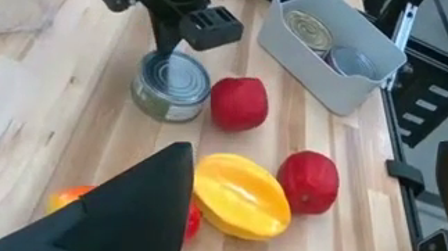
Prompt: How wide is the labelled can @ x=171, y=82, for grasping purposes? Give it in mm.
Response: About 84 mm.

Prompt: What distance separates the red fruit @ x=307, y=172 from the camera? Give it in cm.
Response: About 45.8 cm.

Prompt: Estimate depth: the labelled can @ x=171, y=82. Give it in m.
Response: About 0.486 m.

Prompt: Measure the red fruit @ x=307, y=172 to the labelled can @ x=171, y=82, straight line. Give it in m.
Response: About 0.174 m.

